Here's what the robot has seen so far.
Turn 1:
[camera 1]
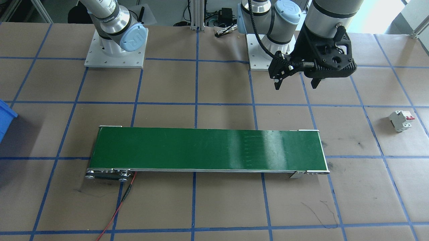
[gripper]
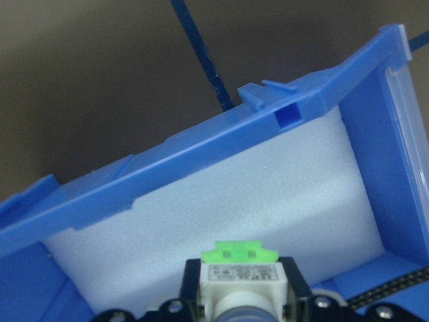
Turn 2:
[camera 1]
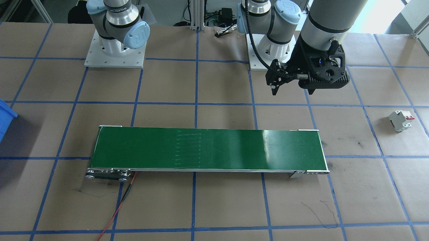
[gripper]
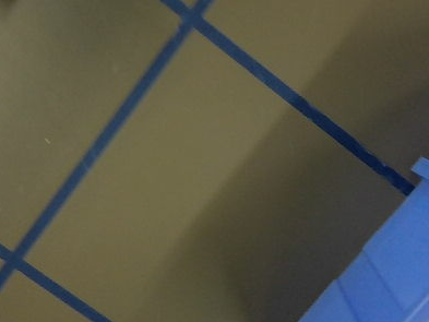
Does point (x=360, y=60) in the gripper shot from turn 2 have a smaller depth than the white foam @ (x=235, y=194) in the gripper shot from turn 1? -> no
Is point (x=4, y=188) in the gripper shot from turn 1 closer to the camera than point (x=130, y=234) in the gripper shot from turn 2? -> yes
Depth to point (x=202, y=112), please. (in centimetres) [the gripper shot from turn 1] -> about 27 cm
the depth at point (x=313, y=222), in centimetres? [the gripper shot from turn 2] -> about 40 cm
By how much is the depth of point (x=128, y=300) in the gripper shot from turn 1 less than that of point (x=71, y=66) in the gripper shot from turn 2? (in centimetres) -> 10 cm
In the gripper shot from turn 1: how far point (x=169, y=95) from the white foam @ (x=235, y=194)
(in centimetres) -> about 10 cm
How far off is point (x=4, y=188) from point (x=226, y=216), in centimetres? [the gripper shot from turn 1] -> about 20 cm
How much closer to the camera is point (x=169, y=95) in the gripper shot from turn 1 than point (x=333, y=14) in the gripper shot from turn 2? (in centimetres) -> 11 cm
